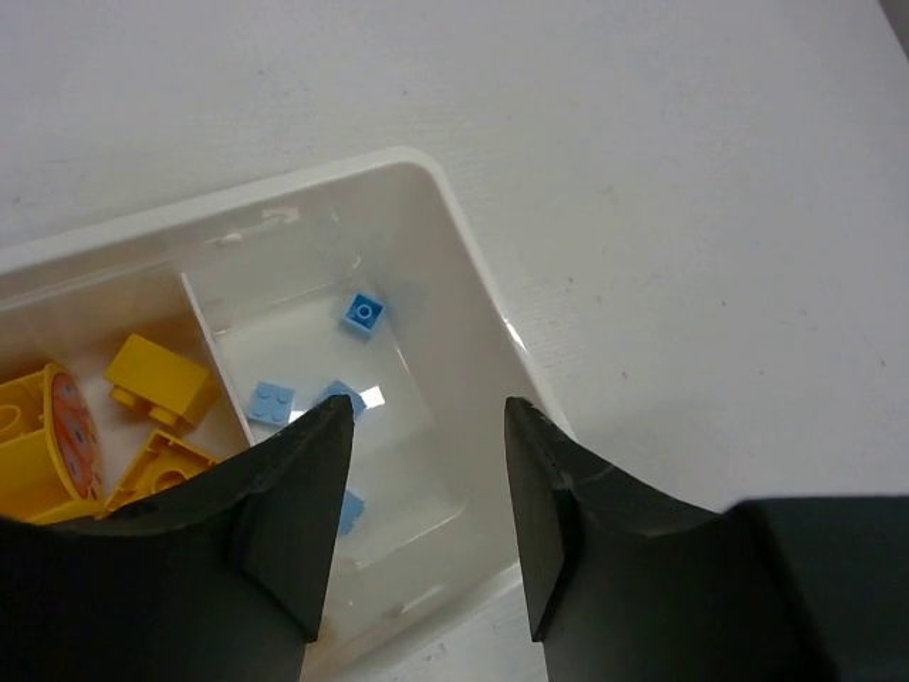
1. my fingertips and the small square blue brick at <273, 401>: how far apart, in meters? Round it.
around 0.11 m
